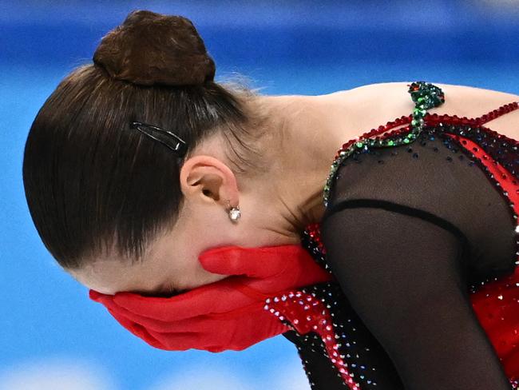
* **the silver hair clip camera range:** 39 in.
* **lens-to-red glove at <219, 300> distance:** 42 in.
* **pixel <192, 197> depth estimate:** 40 in.
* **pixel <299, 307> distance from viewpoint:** 43 in.
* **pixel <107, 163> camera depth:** 39 in.
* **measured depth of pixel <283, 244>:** 43 in.
